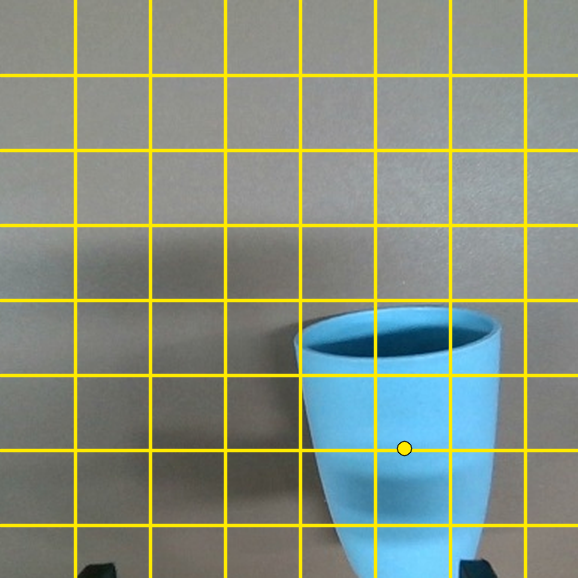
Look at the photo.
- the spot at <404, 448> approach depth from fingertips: 0.044 meters.
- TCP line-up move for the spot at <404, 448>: 0.038 meters right, 0.024 meters up.
